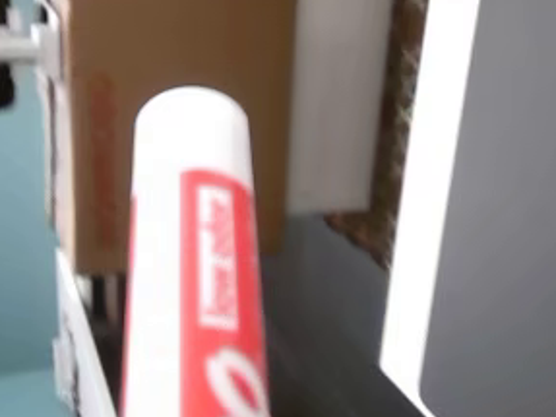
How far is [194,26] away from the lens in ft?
2.684

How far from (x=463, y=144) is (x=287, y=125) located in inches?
20.14

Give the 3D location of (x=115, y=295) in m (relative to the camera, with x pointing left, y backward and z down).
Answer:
(0.684, -2.803, 0.368)

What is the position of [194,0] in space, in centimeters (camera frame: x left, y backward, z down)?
(10.2, -81.0, -25.6)

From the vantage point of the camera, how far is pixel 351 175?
1.028 meters

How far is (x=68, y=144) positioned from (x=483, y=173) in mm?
514

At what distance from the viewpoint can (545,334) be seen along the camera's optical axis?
39.3 centimetres

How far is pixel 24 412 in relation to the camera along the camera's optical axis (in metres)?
3.016

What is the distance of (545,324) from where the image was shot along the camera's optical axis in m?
0.392

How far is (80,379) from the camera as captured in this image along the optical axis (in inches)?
107.57

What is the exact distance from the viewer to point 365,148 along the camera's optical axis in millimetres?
1028

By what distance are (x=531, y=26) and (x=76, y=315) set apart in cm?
266.3

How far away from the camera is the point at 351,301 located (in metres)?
2.414

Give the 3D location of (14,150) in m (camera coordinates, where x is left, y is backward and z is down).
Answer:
(1.151, -2.842, -0.252)

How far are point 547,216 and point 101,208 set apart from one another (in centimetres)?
55.3

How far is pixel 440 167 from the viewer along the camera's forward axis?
0.466m
